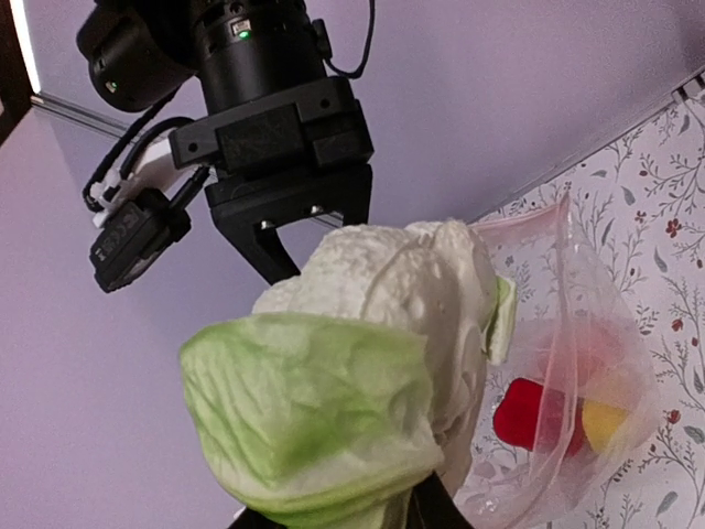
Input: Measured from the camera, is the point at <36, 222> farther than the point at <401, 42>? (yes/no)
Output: Yes.
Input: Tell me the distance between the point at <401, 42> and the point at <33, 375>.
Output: It's about 77.1 cm.
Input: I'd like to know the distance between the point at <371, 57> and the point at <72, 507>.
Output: I get 85.1 cm.
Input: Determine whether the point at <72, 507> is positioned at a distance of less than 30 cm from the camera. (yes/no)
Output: No.
